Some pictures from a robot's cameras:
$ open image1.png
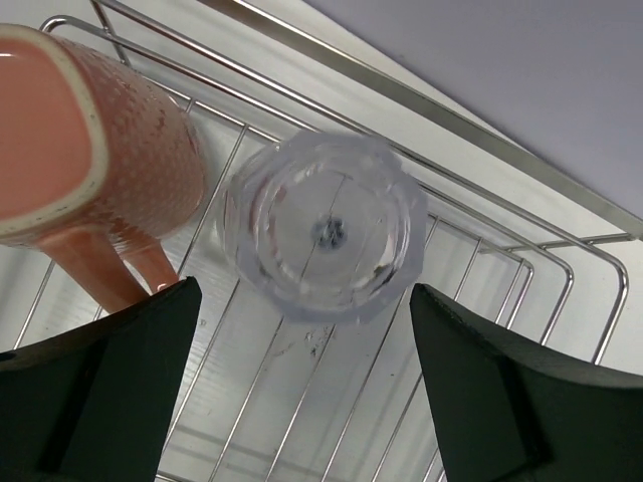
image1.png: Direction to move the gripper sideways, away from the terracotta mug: right.
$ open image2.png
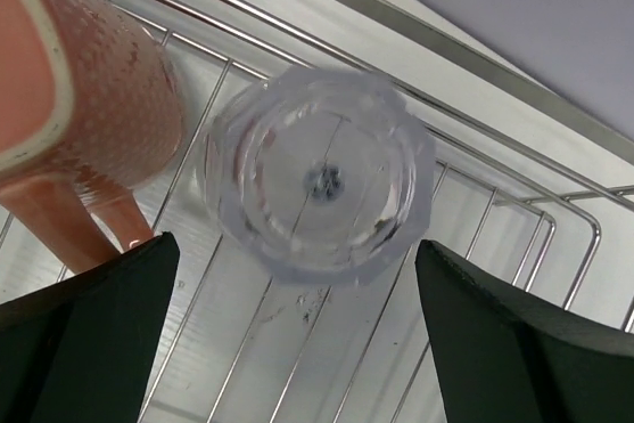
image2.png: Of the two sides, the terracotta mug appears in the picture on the left.
